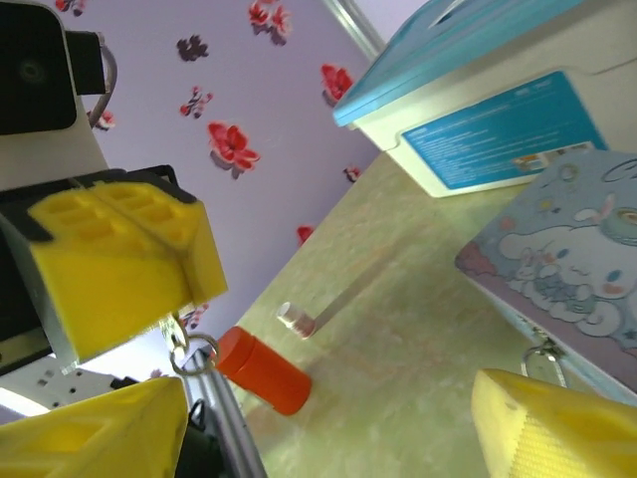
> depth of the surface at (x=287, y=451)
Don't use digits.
Forty centimetres.
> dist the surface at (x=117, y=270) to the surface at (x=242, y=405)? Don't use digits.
Forty-eight centimetres.
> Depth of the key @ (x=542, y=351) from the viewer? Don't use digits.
Twenty-four centimetres.
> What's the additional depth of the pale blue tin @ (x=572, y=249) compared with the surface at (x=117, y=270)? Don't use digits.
Fourteen centimetres.
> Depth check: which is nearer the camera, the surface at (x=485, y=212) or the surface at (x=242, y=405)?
The surface at (x=485, y=212).
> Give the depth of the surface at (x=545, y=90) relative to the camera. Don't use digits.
Thirty-one centimetres.
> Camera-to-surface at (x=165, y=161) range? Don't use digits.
Seventy-three centimetres.
